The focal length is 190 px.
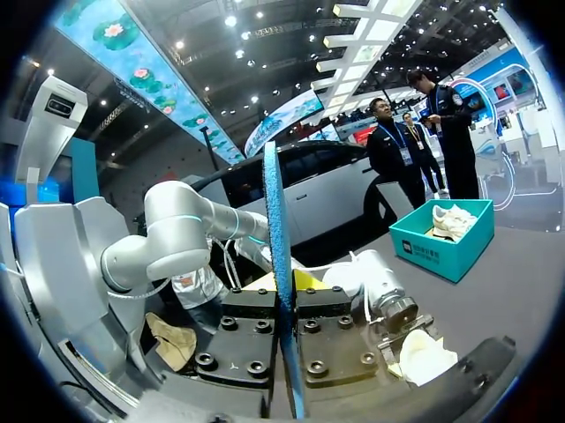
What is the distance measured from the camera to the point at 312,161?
279.3 centimetres

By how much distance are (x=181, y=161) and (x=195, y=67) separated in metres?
3.017

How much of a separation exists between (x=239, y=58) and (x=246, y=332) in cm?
571.5

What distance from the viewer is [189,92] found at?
4.209m

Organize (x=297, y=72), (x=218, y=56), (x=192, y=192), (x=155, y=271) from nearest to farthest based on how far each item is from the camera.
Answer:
1. (x=155, y=271)
2. (x=192, y=192)
3. (x=218, y=56)
4. (x=297, y=72)

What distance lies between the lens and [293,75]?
200.26 inches

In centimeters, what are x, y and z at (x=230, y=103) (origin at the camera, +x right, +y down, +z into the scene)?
(-181.4, -325.1, 530.7)

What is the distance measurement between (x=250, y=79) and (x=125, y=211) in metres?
5.893

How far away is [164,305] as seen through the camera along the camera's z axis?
2625mm

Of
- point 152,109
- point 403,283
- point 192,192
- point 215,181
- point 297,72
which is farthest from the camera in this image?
point 297,72

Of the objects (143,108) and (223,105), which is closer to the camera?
(143,108)

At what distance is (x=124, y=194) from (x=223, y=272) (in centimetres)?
547.6

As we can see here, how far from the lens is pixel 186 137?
5.282m

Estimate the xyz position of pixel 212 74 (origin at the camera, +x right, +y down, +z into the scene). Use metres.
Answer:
(-2.092, -3.635, 4.068)

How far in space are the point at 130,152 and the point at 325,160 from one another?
6.606 metres

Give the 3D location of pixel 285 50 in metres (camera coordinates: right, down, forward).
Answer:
(-0.028, -4.391, 4.074)

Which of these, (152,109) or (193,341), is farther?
(152,109)

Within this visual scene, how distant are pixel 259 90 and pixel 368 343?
6.434 metres

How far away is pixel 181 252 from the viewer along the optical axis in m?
0.290

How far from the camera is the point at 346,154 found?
2762 millimetres

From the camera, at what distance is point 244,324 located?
0.229 ft

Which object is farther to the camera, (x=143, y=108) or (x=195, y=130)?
(x=195, y=130)

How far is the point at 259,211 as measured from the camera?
2651 mm
